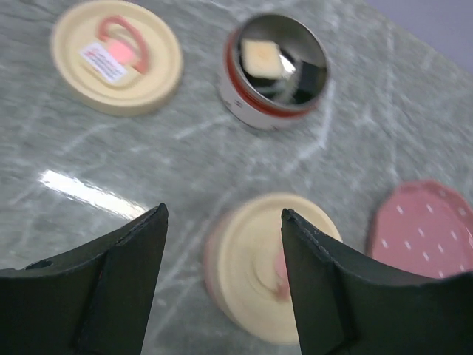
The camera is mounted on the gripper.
If the camera were level and pointing due north, would the thin pink handle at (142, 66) be toward the east or west?
West

From the wrist camera's view, on which side of the gripper, right or left, could another object sit without sharing the round cream lid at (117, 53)'s side?
Right

